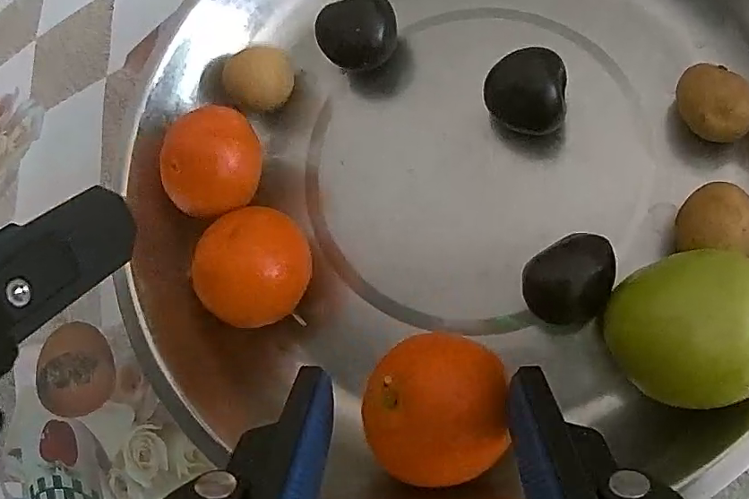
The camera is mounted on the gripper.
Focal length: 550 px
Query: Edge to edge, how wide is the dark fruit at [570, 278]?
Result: About 2.4 cm
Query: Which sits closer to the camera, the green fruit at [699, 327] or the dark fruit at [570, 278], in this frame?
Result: The green fruit
